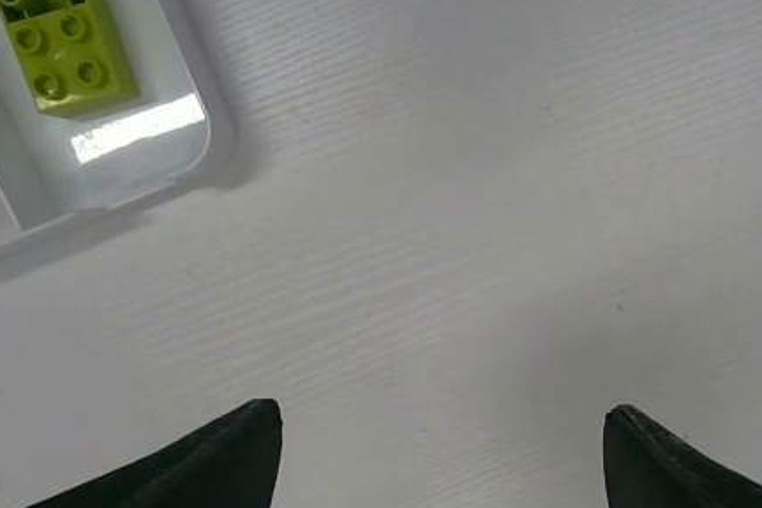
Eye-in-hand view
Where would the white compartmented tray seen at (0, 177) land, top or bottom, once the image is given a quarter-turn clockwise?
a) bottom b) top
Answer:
b
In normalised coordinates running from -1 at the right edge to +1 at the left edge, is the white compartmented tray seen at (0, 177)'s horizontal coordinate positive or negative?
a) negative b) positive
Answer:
b
